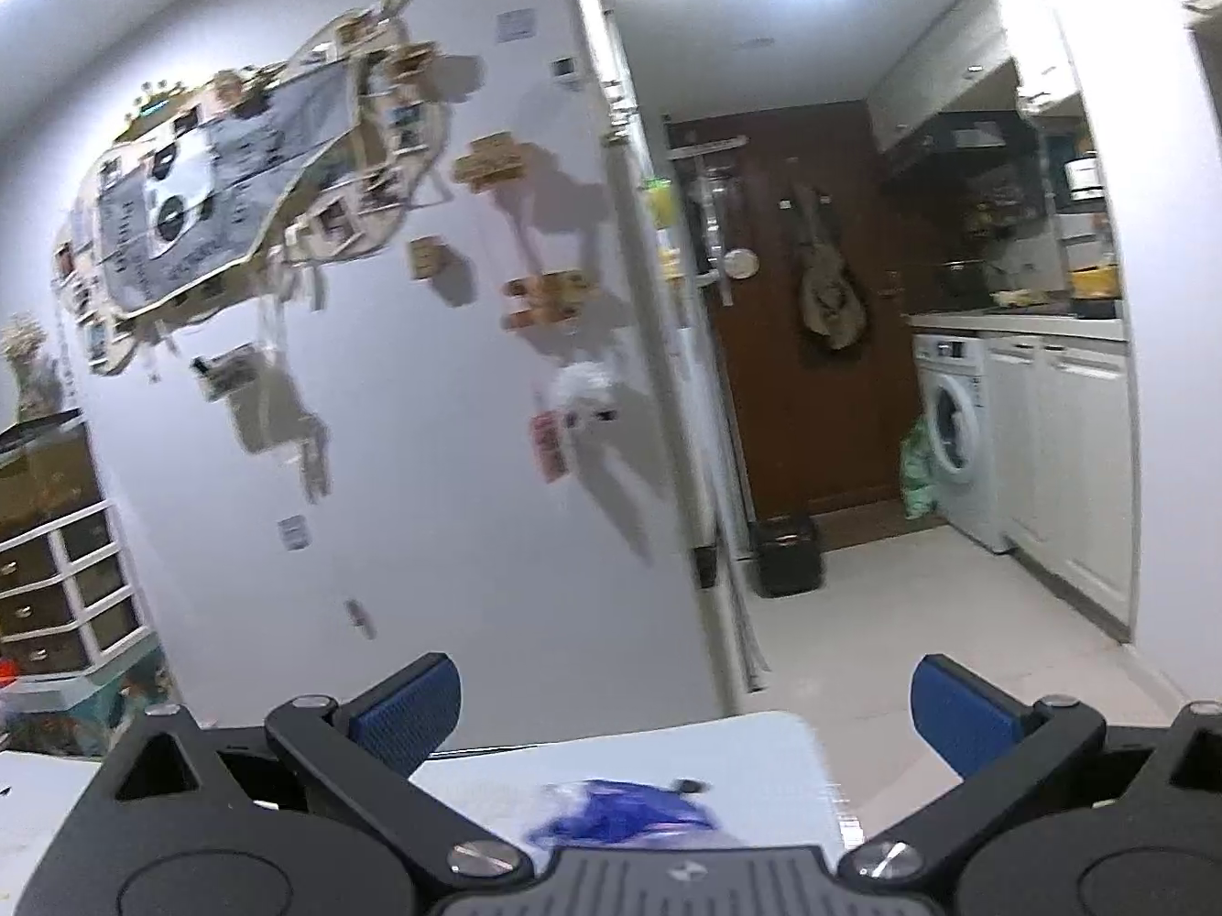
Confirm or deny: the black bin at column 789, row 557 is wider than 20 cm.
Yes
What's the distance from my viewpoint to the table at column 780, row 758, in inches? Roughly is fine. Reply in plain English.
The table at column 780, row 758 sits 19 in from the camera.
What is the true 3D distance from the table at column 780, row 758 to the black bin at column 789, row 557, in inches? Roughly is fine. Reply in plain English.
Taking depth into account, the table at column 780, row 758 and the black bin at column 789, row 557 are 81 in apart.
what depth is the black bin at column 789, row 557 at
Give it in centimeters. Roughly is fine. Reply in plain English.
The camera is separated from the black bin at column 789, row 557 by 251 cm.
